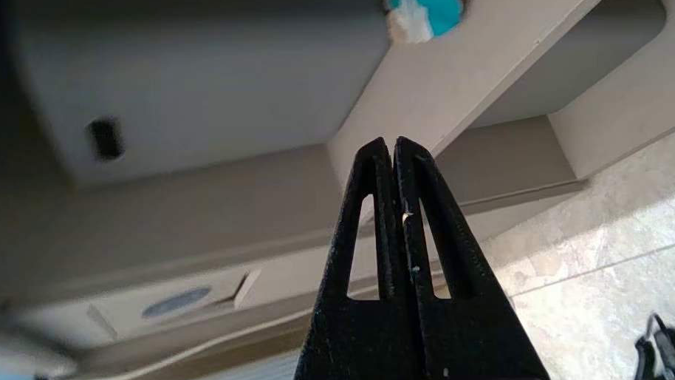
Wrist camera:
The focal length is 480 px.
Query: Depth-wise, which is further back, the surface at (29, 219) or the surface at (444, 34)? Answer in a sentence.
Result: Between the surface at (29, 219) and the surface at (444, 34), the more distant from the lens is the surface at (29, 219).
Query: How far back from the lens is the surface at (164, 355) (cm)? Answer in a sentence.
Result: The surface at (164, 355) appears at a camera distance of 89.3 cm.
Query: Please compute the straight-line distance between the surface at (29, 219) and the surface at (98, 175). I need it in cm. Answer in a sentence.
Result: The surface at (98, 175) lies at a distance from the surface at (29, 219) of about 10.7 cm.
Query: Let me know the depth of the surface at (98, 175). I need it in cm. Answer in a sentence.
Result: The z-distance from the camera to the surface at (98, 175) is 48.5 cm.
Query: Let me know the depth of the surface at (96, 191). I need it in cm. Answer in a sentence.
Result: Relative to the camera, the surface at (96, 191) sits at a depth of 55.2 cm.
